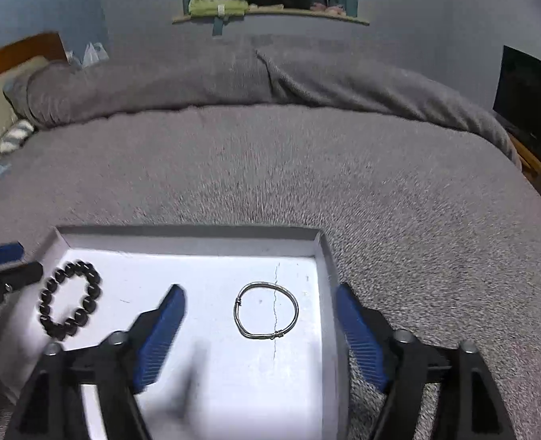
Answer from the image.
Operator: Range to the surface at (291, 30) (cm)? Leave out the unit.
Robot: 155.5
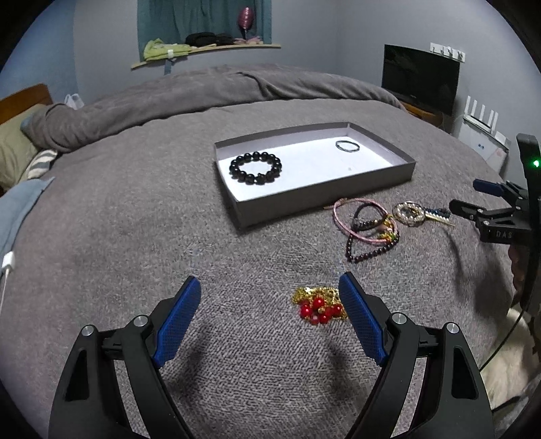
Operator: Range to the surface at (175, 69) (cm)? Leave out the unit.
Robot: 152.2
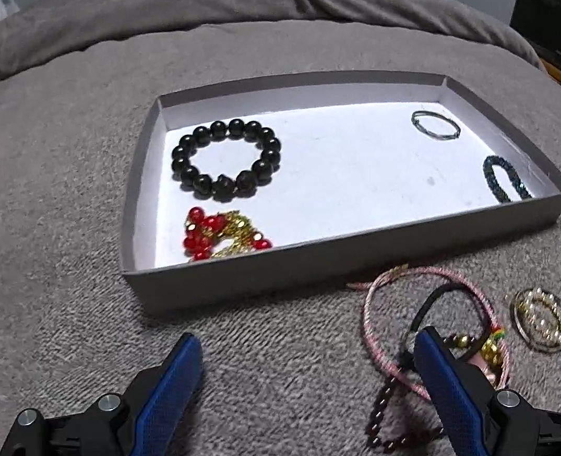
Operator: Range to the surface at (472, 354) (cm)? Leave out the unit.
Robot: 11.9
